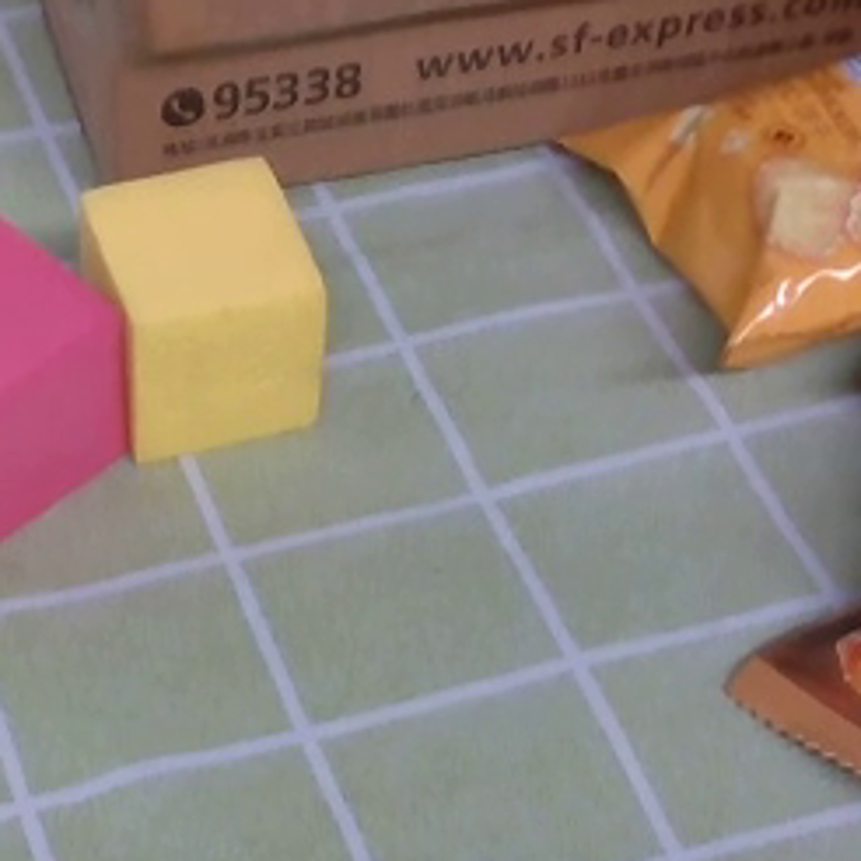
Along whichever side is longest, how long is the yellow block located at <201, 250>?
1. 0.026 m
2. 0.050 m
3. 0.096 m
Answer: 2. 0.050 m
